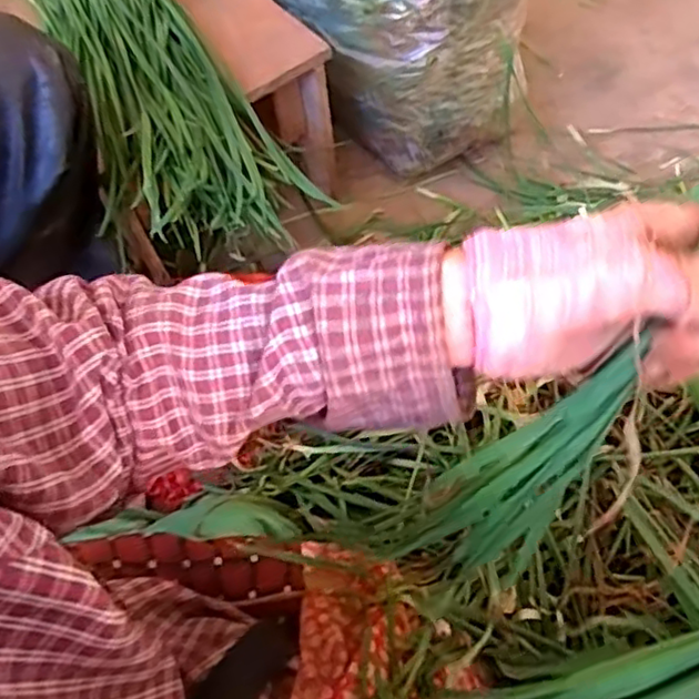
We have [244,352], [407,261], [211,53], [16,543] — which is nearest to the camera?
[16,543]

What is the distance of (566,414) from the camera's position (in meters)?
0.32

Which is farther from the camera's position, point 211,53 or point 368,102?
point 368,102

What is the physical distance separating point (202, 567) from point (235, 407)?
0.24 metres

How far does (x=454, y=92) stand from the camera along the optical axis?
34.81 inches

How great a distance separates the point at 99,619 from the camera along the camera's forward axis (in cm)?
27.5

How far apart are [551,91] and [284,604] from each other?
946 millimetres

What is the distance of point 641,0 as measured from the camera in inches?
48.55

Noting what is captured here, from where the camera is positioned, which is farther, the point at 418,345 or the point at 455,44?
the point at 455,44

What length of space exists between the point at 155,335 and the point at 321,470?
41.8 cm

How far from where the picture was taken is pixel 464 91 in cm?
89.1

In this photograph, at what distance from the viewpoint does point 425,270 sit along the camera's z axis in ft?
0.97

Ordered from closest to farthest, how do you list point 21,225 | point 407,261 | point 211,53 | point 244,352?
point 407,261 → point 244,352 → point 21,225 → point 211,53

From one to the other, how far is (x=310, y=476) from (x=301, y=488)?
0.01 metres

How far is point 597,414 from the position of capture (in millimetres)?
318

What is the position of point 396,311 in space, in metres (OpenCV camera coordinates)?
(0.021, -0.017, 0.300)

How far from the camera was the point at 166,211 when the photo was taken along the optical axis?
67.5 cm

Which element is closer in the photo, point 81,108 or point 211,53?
point 81,108

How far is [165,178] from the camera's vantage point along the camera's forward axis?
2.269ft

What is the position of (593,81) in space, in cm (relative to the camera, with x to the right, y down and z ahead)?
(41.9, -46.1, 114.0)

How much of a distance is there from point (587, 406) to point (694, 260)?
0.275 feet

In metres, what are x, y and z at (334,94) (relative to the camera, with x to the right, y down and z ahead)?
(-0.022, -0.377, 1.003)

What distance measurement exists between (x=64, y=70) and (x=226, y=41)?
34.4cm
